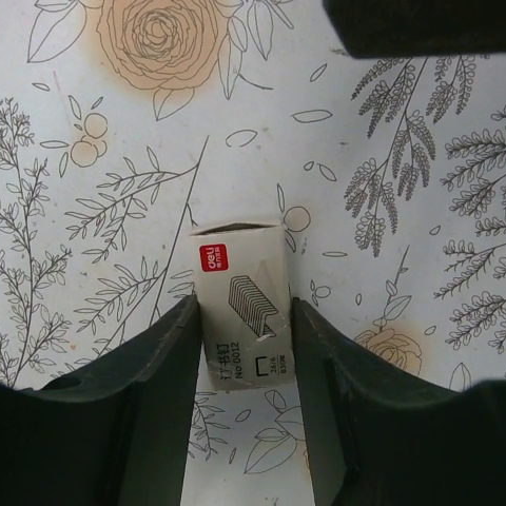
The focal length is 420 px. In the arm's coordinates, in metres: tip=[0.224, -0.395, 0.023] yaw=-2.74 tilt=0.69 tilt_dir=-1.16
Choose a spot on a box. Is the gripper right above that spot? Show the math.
Box: at (241, 258)
Spot straight below the gripper: (247, 306)
Error right in the image: about -0.001 m
Error up in the image: about 0.021 m
Image right, in the arm's axes = (cos(yaw), sin(yaw)) = (cos(-2.74), sin(-2.74)) = (-0.920, -0.391)
Image up, in the arm's axes = (-sin(yaw), cos(yaw)) = (0.391, -0.920)
Move = error right * image right + error up * image up = -0.001 * (-0.920, -0.391) + 0.021 * (0.391, -0.920) = (0.009, -0.019) m
Target = tip + move = (0.224, -0.395) + (0.009, -0.019) = (0.233, -0.414) m
Distance to move = sqrt(0.009^2 + (-0.019)^2) = 0.021 m
Lined up (within 0.02 m)? 0.021 >= 0.02, so no
